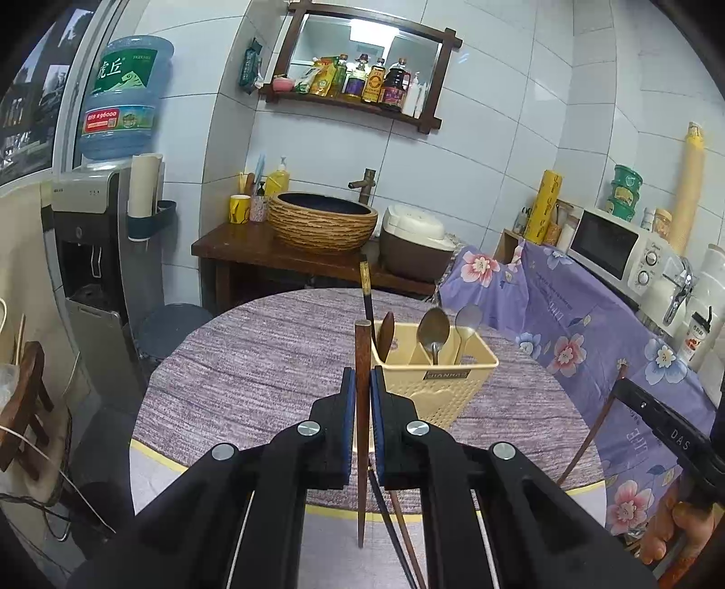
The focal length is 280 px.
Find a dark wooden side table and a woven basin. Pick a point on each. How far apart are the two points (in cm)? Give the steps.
Dark wooden side table: pixel (254, 254), depth ~ 77.2 cm
Woven basin: pixel (324, 224), depth ~ 78.0 cm
Offset in the image plane ~ 22.6 cm
Depth offset = 78.0 - 77.2 = 0.8 cm
Straight-line distance = sqrt(offset in the image plane**2 + depth offset**2) = sqrt(22.6**2 + 0.8**2) = 22.6 cm
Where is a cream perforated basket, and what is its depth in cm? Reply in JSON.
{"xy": [447, 394], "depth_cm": 27.5}
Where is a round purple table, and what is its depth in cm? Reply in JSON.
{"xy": [254, 372], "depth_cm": 38.0}
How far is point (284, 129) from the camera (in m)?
0.975
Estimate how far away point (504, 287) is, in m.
0.871
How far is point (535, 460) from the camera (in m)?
0.323
